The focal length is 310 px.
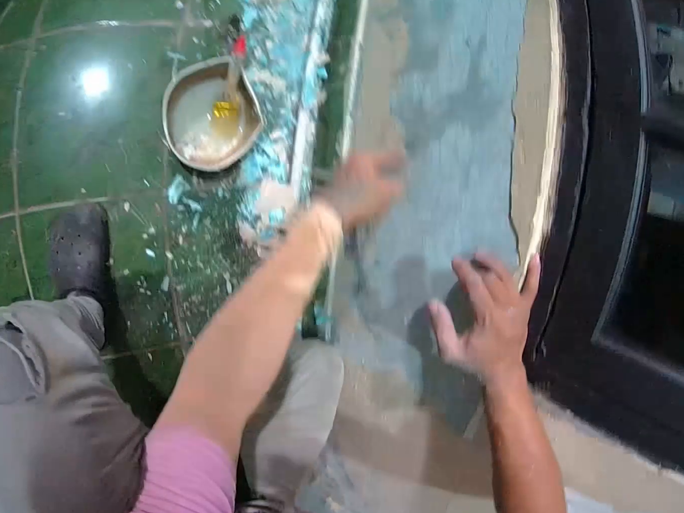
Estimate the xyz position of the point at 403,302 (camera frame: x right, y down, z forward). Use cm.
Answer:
(9.3, 7.1, 46.6)

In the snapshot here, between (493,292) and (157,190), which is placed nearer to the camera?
(493,292)

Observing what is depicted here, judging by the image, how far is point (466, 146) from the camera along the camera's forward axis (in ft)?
1.121

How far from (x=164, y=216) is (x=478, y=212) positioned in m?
0.502

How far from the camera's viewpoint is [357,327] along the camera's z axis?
1.886 ft

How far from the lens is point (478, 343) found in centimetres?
28.3

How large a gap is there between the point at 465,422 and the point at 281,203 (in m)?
0.517

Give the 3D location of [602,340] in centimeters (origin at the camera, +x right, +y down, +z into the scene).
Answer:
(28.6, 9.4, 24.3)

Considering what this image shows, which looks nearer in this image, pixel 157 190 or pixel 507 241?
pixel 507 241

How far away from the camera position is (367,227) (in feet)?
1.148

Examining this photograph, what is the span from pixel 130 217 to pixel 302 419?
1.514ft

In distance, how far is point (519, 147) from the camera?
281 millimetres

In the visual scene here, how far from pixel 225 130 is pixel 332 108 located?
0.677 ft

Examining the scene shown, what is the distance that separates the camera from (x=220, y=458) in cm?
18.9

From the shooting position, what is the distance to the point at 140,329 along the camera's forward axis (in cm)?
51.0

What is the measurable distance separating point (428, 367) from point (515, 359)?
168 millimetres

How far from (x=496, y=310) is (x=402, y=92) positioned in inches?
13.10

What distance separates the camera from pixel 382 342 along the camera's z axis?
519mm

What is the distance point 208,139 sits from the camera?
473mm

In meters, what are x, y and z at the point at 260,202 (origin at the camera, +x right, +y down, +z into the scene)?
(-0.161, -0.105, 0.590)
